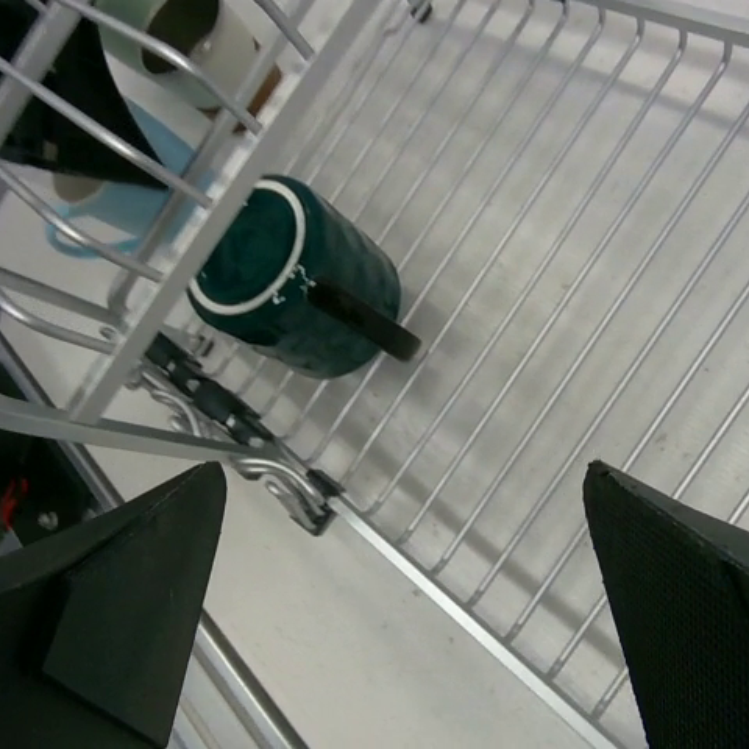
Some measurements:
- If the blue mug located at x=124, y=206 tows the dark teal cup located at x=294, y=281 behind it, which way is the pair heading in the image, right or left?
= left
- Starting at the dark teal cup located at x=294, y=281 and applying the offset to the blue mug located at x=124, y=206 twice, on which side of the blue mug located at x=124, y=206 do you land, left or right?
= left
